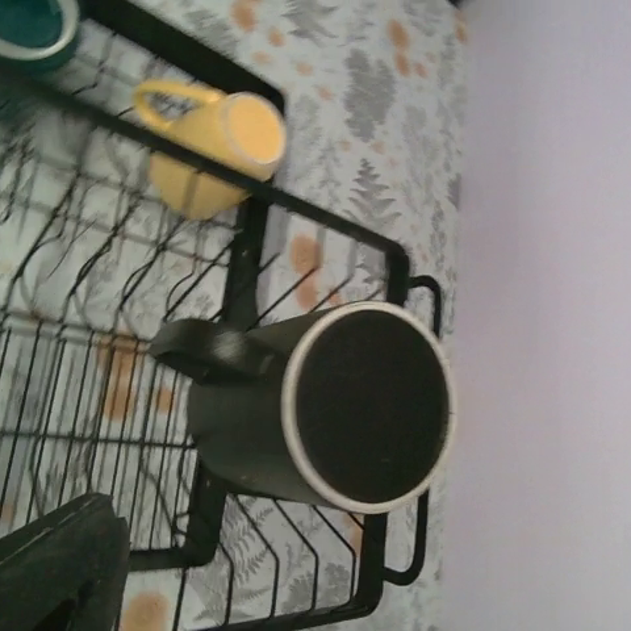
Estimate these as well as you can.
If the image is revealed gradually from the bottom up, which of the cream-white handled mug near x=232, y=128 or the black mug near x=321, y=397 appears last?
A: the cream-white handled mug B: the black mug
A: the cream-white handled mug

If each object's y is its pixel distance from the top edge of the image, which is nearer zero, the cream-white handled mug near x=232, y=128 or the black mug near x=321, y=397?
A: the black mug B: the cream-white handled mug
B: the cream-white handled mug

